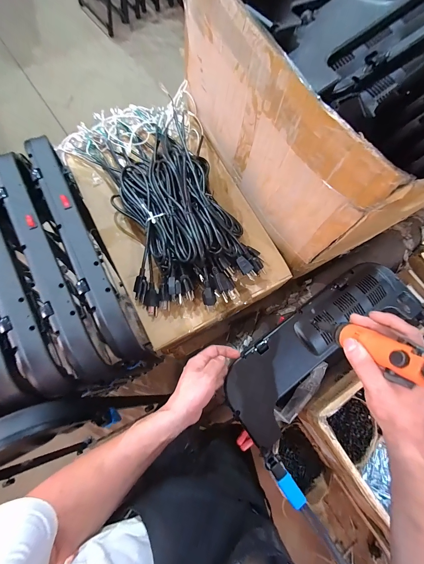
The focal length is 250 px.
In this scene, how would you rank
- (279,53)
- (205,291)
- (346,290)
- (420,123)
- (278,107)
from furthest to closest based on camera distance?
(346,290) > (205,291) > (278,107) > (279,53) > (420,123)

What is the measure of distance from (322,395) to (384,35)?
70.4cm

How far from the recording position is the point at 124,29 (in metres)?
2.023

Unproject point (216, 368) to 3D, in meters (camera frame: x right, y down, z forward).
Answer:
(0.008, 0.154, 0.444)

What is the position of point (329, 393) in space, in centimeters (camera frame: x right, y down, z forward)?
(28.7, 27.3, 61.4)

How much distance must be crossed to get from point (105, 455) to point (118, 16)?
2.856 meters

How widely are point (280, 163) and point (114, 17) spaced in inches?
99.44

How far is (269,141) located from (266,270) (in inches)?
10.24

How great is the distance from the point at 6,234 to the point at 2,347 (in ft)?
0.621

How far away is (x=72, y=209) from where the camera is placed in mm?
445

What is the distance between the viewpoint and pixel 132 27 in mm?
2040

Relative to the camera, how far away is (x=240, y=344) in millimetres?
586

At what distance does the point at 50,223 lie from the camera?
0.439 metres

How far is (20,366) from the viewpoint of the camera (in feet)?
1.253

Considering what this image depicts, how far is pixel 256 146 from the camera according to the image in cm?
48.3

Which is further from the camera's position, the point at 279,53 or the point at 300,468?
the point at 300,468

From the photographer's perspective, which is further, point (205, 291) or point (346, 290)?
point (346, 290)

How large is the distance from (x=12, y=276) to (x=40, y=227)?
9.2 cm

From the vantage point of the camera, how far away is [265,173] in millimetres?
489

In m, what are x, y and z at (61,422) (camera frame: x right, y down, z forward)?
(-0.245, 0.229, 0.411)

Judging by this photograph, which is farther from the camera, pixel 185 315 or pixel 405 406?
pixel 185 315

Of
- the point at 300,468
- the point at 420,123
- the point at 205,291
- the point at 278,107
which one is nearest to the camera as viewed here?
the point at 420,123

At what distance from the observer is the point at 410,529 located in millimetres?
286
